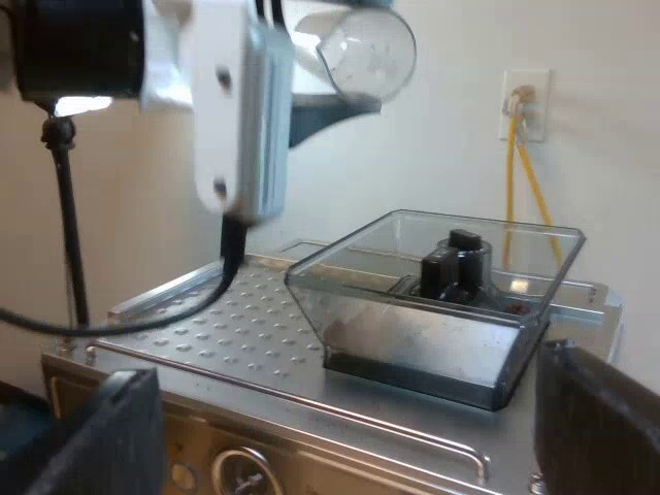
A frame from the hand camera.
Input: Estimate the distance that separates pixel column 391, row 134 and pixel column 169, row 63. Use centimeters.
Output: About 98.8 centimeters.
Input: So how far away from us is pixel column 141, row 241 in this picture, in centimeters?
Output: About 162.3 centimeters.
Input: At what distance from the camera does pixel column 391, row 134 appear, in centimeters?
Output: About 124.7 centimeters.
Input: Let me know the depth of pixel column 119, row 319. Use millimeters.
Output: About 406 millimeters.
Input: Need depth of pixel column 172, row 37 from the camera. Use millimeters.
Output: About 285 millimeters.
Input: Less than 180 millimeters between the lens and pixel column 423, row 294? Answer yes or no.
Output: No.
